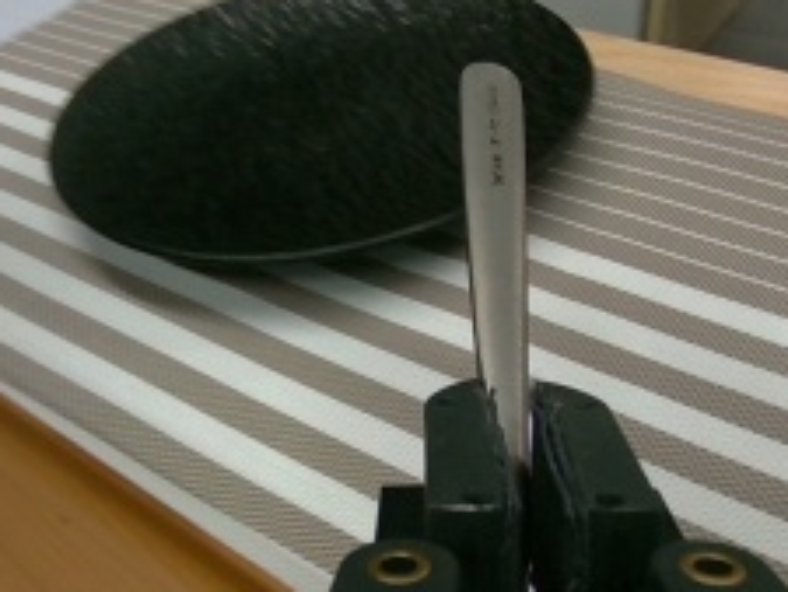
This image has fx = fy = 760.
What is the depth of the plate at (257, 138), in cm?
27.8
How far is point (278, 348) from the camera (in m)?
0.23
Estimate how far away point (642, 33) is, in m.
1.31
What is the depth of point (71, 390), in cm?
22.9
